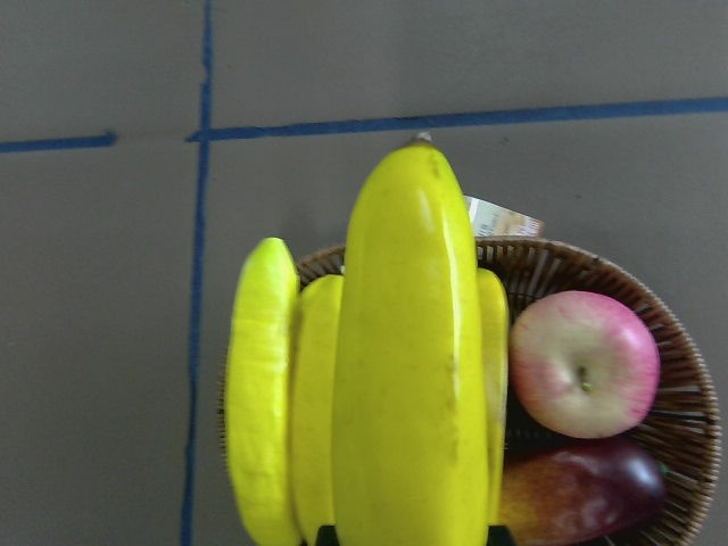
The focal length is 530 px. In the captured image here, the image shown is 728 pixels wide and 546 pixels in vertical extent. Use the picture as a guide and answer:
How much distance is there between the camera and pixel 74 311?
1.492 ft

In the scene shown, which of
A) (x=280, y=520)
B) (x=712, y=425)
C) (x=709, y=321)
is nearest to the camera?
(x=280, y=520)

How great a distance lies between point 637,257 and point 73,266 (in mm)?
452

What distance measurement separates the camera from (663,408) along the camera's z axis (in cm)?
32.3

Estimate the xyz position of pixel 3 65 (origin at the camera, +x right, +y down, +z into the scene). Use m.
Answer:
(-0.344, -0.196, 0.498)

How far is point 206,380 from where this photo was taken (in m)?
0.421

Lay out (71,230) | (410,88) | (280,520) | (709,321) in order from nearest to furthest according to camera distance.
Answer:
1. (280,520)
2. (709,321)
3. (410,88)
4. (71,230)

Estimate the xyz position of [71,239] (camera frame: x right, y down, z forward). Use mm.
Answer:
(-259, -28, 462)

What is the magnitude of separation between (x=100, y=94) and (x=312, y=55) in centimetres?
19.9

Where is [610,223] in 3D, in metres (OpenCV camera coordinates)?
(0.169, -0.033, 0.363)

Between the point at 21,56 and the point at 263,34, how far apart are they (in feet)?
0.811

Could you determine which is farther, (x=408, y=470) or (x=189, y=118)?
(x=189, y=118)

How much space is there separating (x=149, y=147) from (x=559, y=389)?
1.234ft

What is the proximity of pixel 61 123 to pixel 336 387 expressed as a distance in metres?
0.458

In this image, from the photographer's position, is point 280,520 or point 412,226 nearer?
point 412,226

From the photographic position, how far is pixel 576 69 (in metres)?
0.377

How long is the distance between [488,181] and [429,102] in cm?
7.6

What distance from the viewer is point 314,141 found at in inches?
16.44

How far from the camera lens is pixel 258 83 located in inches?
17.07

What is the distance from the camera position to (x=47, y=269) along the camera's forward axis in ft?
1.526

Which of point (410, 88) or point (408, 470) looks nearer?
point (408, 470)

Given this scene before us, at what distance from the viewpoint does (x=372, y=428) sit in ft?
0.424

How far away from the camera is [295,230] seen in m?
0.415
